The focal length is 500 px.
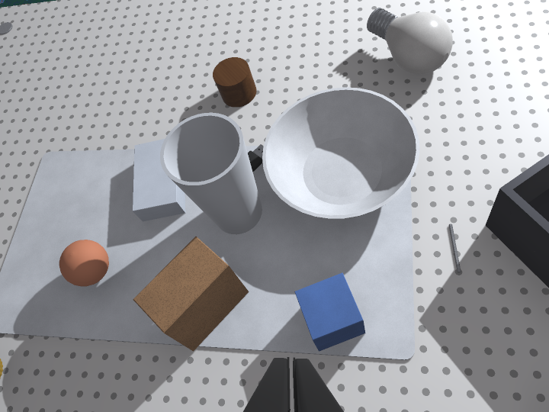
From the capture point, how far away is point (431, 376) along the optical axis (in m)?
0.38

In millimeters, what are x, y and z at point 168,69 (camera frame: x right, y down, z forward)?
(-124, -160, 590)

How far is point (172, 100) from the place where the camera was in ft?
1.86

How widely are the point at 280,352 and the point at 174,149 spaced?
0.612 ft

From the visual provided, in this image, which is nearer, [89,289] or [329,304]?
[329,304]

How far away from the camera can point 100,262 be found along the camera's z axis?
0.45 metres

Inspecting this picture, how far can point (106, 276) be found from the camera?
474 mm

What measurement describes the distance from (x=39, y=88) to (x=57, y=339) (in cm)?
32.7

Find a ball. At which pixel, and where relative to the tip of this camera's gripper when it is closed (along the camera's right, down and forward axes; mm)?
(84,262), offset (-172, 5, 299)

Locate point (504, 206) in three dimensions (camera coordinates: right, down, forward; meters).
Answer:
(0.175, 0.000, 0.380)

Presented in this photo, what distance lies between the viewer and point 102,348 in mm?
444

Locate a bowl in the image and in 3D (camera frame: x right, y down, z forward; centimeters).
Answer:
[341,152], at (6.4, -5.1, 48.1)

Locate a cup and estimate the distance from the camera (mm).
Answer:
(207, 158), 437 mm

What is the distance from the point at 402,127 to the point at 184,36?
309mm

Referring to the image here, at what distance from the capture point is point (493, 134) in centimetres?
46.5

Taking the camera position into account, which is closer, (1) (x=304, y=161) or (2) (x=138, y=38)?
(1) (x=304, y=161)

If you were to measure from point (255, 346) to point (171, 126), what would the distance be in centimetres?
26.2

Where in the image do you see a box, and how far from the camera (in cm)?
(191, 294), 37.6 cm

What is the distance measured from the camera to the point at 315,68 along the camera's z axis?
1.791ft

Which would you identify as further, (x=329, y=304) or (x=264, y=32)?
(x=264, y=32)

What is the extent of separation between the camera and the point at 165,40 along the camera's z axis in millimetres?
615

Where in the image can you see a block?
[330,312]

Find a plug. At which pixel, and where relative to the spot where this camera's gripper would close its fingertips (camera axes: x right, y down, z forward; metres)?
(255, 157), offset (-0.023, -0.093, 0.353)
